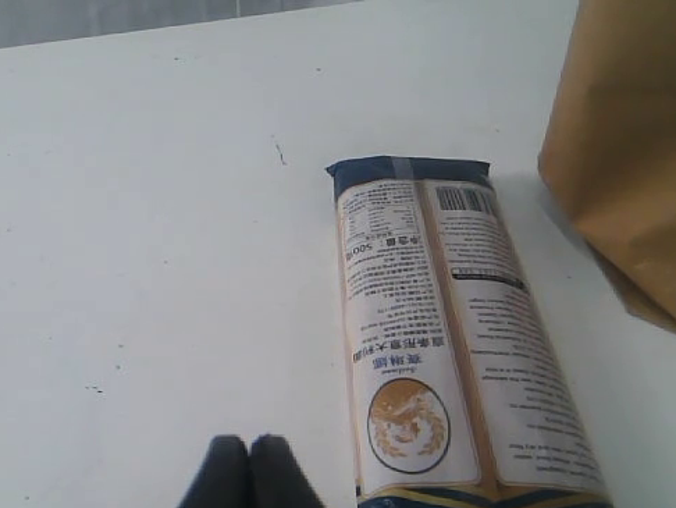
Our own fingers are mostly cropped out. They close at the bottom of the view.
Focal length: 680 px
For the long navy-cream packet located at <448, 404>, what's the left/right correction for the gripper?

Close to 80 millimeters to the right.

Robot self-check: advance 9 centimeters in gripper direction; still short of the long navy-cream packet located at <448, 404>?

Yes.

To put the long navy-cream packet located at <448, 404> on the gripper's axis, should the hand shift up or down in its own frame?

Go down.

